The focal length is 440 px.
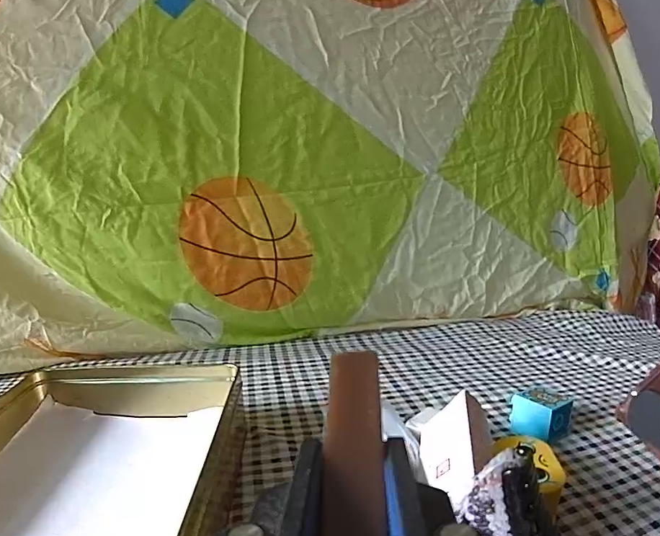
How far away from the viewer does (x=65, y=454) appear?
10.50 inches

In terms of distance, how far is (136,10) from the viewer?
0.428 m

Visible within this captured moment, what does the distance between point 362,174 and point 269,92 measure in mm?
152

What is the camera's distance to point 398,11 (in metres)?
0.526

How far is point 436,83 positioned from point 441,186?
14.4 centimetres

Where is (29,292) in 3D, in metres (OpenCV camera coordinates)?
(-0.368, 0.015, 0.448)

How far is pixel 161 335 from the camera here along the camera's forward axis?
513mm

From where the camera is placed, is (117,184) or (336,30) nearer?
(117,184)

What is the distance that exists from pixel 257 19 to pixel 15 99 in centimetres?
30.2

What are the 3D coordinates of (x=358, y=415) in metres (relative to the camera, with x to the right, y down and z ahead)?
(0.008, 0.042, 0.121)

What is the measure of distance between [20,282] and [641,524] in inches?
25.03

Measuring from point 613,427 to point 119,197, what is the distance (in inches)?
21.29

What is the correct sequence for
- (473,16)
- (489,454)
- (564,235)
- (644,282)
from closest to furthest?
1. (489,454)
2. (473,16)
3. (564,235)
4. (644,282)

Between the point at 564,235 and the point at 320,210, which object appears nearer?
the point at 320,210

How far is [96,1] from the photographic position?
40.9cm

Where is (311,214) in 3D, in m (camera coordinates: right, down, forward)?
(-0.022, -0.064, 0.522)

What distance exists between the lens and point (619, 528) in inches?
6.90

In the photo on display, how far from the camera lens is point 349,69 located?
20.30 inches

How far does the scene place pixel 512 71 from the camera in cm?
58.4

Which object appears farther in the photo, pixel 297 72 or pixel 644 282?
pixel 644 282

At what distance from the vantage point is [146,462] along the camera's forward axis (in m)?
0.268

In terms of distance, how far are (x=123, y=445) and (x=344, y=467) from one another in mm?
259

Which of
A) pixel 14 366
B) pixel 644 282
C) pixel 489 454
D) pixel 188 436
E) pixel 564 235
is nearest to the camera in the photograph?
pixel 489 454
